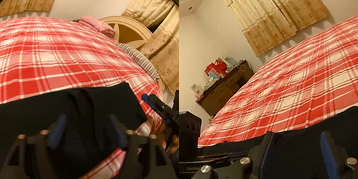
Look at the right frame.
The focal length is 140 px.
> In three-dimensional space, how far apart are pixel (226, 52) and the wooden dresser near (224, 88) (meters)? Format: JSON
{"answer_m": 1.11}
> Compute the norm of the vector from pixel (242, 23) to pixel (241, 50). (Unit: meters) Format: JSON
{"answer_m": 0.57}
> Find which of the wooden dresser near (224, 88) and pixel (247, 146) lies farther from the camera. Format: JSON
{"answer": "wooden dresser near (224, 88)"}
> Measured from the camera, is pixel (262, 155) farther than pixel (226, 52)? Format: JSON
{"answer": false}
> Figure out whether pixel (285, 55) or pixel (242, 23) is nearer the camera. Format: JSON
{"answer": "pixel (285, 55)"}
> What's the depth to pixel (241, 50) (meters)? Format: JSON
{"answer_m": 2.71}
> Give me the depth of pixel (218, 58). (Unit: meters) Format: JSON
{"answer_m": 2.65}
